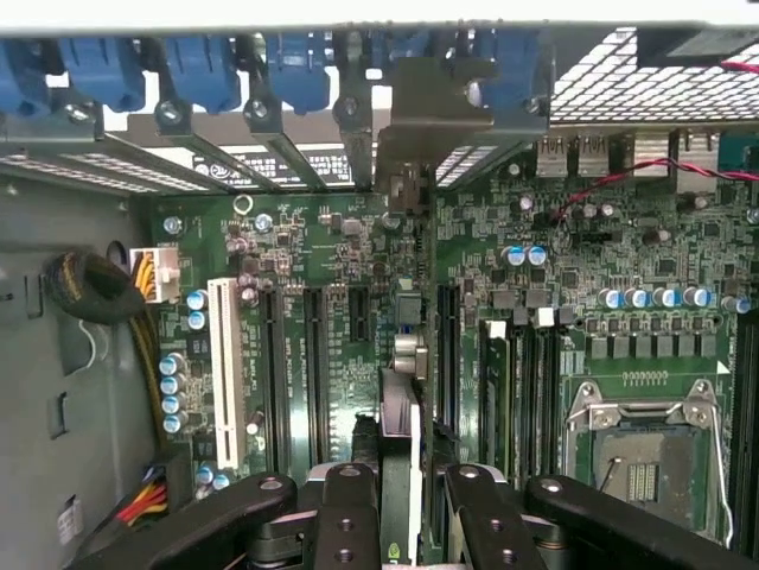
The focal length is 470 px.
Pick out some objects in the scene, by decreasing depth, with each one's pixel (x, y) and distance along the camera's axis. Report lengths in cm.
black memory slot: [276, 416], 22.0 cm
silver blue capacitor: [172, 423], 21.3 cm
silver blue capacitor: [171, 385], 21.1 cm
silver blue capacitor: [173, 362], 21.1 cm
silver blue capacitor: [608, 298], 21.0 cm
black memory slot: [314, 299], 21.0 cm
silver blue capacitor: [637, 298], 21.0 cm
silver blue capacitor: [196, 321], 21.0 cm
silver blue capacitor: [197, 301], 20.9 cm
black memory slot: [448, 297], 20.9 cm
silver blue capacitor: [515, 255], 20.7 cm
silver blue capacitor: [536, 255], 20.7 cm
white expansion slot: [224, 322], 20.4 cm
black cable bundle: [85, 285], 15.6 cm
blue plastic latch: [298, 76], 9.3 cm
blue plastic latch: [108, 71], 9.1 cm
blue plastic latch: [202, 69], 9.0 cm
blue plastic latch: [516, 52], 8.9 cm

